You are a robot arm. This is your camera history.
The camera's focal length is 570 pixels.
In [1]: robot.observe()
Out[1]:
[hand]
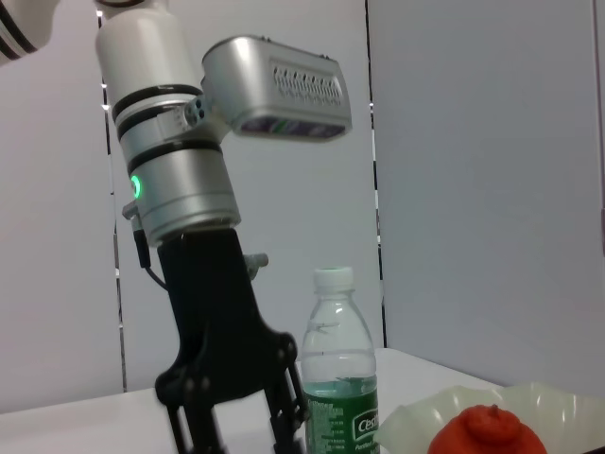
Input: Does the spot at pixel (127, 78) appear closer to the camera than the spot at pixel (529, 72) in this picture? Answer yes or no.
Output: yes
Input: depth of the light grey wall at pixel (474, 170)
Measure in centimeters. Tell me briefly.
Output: 73.5cm from the camera.
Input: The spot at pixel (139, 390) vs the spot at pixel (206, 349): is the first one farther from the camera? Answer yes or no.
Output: yes
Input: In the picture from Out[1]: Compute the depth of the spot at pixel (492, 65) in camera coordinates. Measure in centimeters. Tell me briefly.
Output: About 69.7cm.
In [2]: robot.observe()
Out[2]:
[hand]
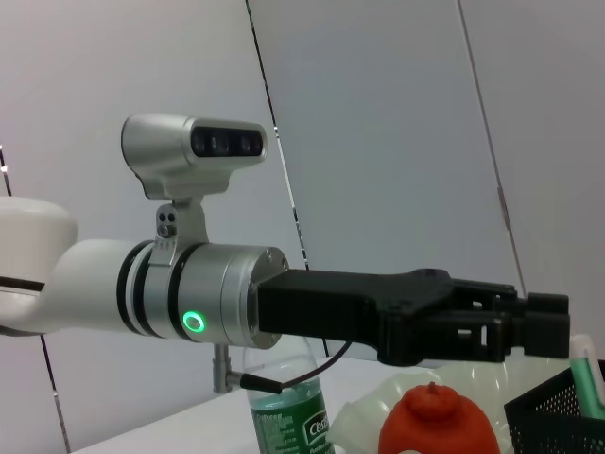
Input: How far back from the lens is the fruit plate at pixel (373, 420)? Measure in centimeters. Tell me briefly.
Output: 49.1cm.
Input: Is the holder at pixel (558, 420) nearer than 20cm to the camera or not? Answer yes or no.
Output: no
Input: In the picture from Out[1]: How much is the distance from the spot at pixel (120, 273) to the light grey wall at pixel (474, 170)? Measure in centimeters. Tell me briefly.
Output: Roughly 49.0cm.
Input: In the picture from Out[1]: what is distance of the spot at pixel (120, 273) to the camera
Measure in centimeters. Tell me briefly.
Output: Somewhere near 78.6cm.
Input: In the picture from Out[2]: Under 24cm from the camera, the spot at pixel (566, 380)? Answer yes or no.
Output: no
